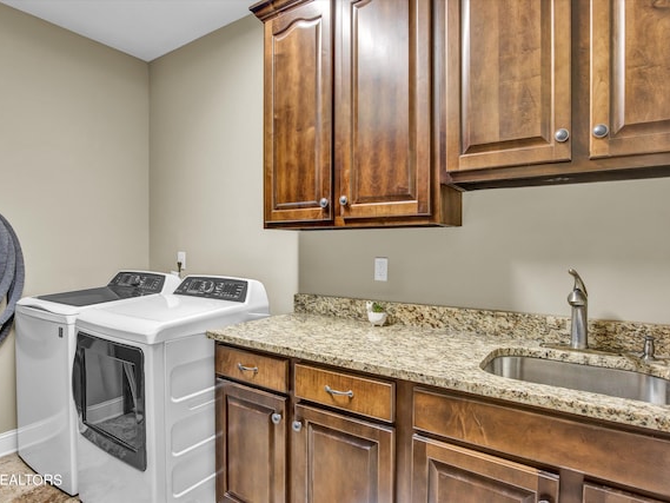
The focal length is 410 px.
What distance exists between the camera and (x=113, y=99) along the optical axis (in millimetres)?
2960

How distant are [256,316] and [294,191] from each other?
2.42 feet

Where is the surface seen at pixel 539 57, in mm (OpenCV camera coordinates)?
(628, -596, 1255)

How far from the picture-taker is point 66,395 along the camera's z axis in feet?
6.58

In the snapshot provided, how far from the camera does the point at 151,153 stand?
10.4 ft

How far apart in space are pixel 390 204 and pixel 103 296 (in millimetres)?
1780

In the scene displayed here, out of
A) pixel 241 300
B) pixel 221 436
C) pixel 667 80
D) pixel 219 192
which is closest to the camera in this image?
pixel 667 80

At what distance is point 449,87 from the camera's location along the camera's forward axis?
142 cm

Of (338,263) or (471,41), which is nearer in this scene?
(471,41)

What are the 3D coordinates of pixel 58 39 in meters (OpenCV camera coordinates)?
(-1.81, -1.39, 2.66)

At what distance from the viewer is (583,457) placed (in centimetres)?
100

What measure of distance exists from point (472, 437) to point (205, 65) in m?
2.73

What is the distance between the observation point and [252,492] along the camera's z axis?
1648 mm

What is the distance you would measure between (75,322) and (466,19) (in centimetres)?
213

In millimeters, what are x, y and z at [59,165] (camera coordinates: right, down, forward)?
(-1818, -567, 2683)

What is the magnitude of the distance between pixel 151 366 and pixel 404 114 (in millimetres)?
1402

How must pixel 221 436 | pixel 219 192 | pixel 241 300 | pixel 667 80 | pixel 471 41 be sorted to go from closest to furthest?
pixel 667 80, pixel 471 41, pixel 221 436, pixel 241 300, pixel 219 192

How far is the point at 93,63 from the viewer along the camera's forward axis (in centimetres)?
284

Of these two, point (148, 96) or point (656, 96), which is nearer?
point (656, 96)

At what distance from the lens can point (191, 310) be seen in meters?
1.91

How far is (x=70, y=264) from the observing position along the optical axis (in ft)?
8.98

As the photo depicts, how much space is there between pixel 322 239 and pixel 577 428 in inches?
57.3

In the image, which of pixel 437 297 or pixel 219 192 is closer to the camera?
pixel 437 297
